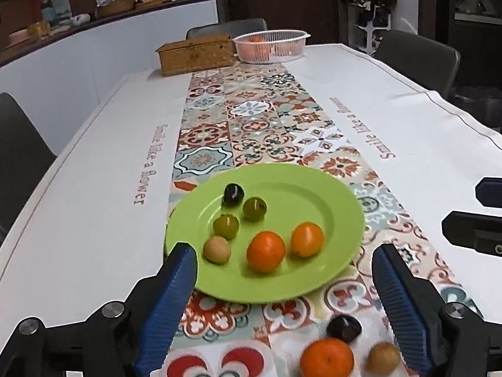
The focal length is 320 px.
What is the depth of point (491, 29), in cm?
187.2
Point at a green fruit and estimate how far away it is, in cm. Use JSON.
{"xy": [226, 224], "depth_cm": 33.3}
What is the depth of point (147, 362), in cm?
6.5
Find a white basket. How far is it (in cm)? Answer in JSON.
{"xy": [277, 45], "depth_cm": 97.3}
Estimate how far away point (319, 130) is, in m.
0.567
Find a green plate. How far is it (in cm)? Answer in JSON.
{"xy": [297, 194], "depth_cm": 40.1}
